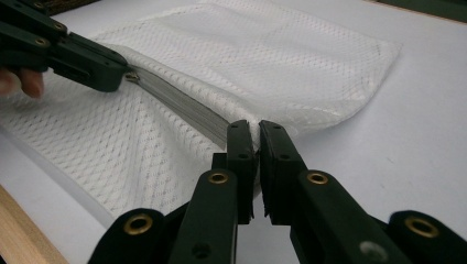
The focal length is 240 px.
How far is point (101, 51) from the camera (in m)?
0.176
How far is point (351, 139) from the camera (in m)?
0.191
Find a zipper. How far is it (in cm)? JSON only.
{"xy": [182, 103], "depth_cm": 16.3}
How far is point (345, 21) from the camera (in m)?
0.340
